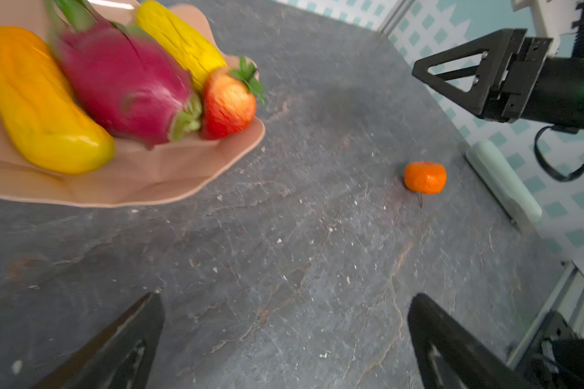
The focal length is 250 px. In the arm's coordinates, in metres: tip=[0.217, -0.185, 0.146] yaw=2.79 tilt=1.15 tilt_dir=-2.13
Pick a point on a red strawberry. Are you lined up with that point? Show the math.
Red strawberry: at (234, 88)
Going straight down, the gripper lands at: (208, 341)
Offset right in the picture: about -0.025 m (measured in the arm's xy plane; from this camera angle, the point appears right of the landing spot)
Offset up in the picture: about 0.163 m
Picture right, in the arm's axes = (cos(yaw), sin(yaw)) = (cos(2.79), sin(2.79)) = (-0.939, 0.344)
Picture up, in the arm's axes = (-sin(yaw), cos(yaw)) = (-0.344, -0.939)
Move = offset right * picture right + offset up * picture up = -0.025 * (-0.939, 0.344) + 0.163 * (-0.344, -0.939) = (-0.033, -0.162) m
Goal = tip + move = (0.217, -0.185) + (-0.033, -0.162) = (0.184, -0.347) m
Distance to move = sqrt((-0.033)^2 + (-0.162)^2) = 0.165 m
Lined up (within 0.02 m)? 0.165 >= 0.02, so no
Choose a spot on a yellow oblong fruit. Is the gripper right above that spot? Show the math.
Yellow oblong fruit: at (57, 137)
Going straight down, the gripper lands at: (208, 341)
Offset right in the picture: about -0.131 m
Offset up in the picture: about 0.101 m
Picture right, in the arm's axes = (cos(yaw), sin(yaw)) = (cos(2.79), sin(2.79)) = (-0.939, 0.344)
Picture up, in the arm's axes = (-sin(yaw), cos(yaw)) = (-0.344, -0.939)
Move = offset right * picture right + offset up * picture up = -0.131 * (-0.939, 0.344) + 0.101 * (-0.344, -0.939) = (0.088, -0.140) m
Goal = tip + move = (0.217, -0.185) + (0.088, -0.140) = (0.305, -0.325) m
Distance to move = sqrt(0.088^2 + (-0.140)^2) = 0.165 m
Lined up (within 0.02 m)? 0.165 >= 0.02, so no
